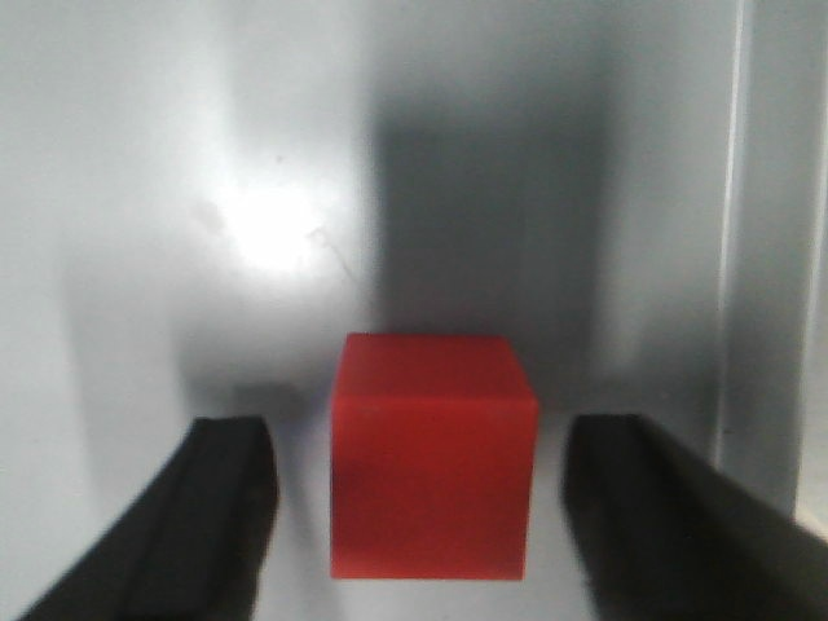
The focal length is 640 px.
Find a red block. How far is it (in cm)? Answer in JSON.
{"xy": [435, 413], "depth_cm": 10.7}
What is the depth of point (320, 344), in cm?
13.8
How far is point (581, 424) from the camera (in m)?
0.111
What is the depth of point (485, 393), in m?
0.109
